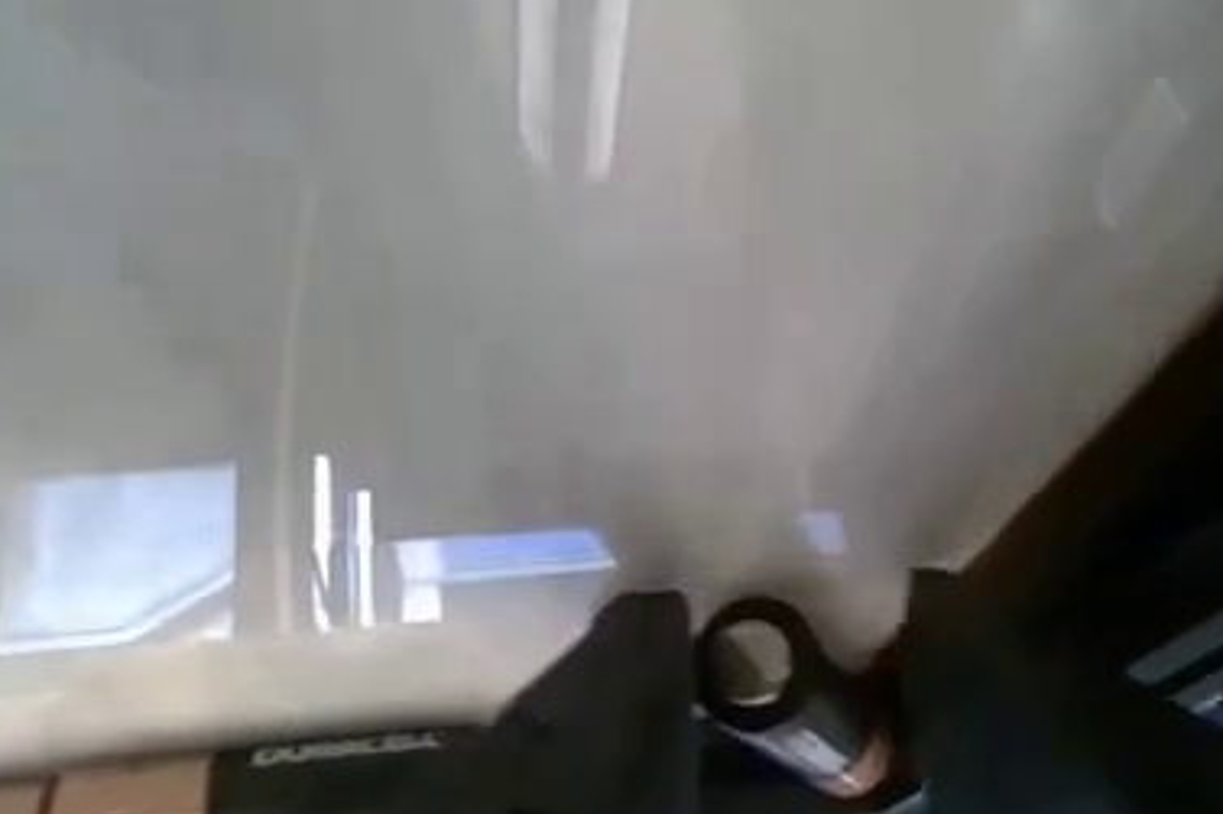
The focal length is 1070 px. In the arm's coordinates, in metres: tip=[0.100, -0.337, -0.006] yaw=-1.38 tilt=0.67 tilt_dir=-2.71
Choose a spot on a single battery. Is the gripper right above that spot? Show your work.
Single battery: pixel (783, 692)
Spot straight below the gripper: (779, 608)
Offset right in the picture ~ -0.001 m
Offset up in the picture ~ -0.006 m
Picture right, in the arm's axes = (cos(yaw), sin(yaw)) = (cos(-1.38), sin(-1.38)) = (0.190, -0.982)
Picture up, in the arm's axes = (-sin(yaw), cos(yaw)) = (0.982, 0.190)
Move = offset right * picture right + offset up * picture up = -0.001 * (0.190, -0.982) + (-0.006) * (0.982, 0.190) = (-0.006, 0.000) m
Goal = tip + move = (0.100, -0.337) + (-0.006, 0.000) = (0.094, -0.337) m
Distance to move = sqrt((-0.006)**2 + 0.000**2) = 0.006 m
Lined up (within 0.02 m)? 0.006 < 0.02, so yes
